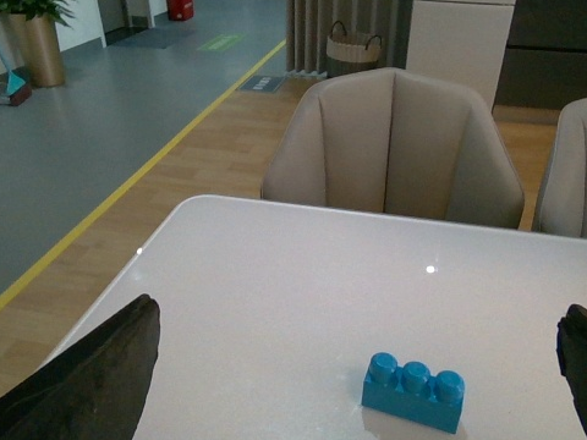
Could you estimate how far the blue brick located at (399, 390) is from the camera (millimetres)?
roughly 456 mm
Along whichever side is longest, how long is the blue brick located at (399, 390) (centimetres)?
roughly 8.9 cm
